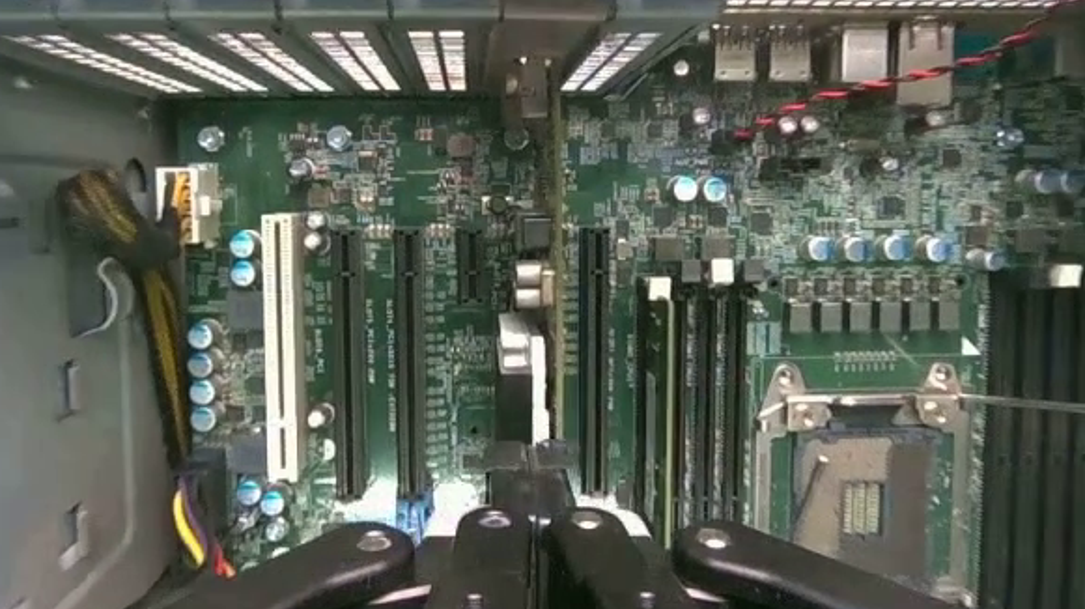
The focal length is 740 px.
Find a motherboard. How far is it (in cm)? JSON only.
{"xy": [736, 303], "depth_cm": 24.8}
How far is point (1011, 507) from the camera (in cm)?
25.9
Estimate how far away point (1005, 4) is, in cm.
20.7
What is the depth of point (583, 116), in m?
0.25
